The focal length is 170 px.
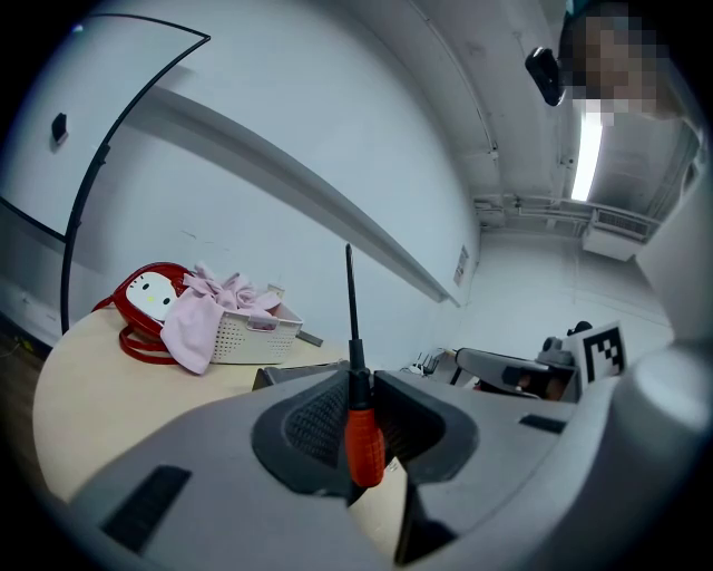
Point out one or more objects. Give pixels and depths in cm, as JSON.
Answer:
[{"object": "screwdriver", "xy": [362, 437], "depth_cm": 9.1}]

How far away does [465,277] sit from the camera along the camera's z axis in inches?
93.04

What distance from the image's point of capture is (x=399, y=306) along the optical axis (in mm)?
1610

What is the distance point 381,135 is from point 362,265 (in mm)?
929

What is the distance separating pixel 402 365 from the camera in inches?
76.88

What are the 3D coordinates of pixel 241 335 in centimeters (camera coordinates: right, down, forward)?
(-26.8, 11.1, 32.8)

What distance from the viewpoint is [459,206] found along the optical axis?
1.83 m

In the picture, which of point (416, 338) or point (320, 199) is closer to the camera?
point (320, 199)

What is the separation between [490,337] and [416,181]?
8.060 ft

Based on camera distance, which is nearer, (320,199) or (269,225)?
(269,225)

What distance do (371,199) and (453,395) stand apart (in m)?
1.07

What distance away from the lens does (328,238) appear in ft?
3.26

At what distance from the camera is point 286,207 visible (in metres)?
0.80

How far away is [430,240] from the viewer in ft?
4.89

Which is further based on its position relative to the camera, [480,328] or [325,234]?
[480,328]

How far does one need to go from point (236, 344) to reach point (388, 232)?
1.05 m

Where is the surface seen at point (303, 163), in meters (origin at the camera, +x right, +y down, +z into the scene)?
(-0.261, -0.579, 0.666)

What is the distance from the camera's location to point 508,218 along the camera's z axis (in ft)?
7.12
